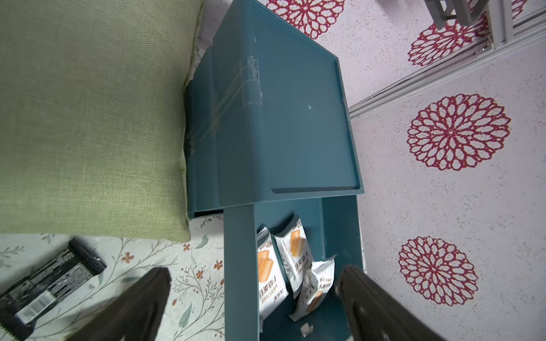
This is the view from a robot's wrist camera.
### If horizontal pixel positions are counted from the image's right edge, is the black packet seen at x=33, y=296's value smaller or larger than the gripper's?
Larger

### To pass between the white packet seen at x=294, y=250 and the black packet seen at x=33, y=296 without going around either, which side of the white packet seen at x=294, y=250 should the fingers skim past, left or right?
Left

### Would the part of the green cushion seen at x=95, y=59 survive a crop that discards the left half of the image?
No

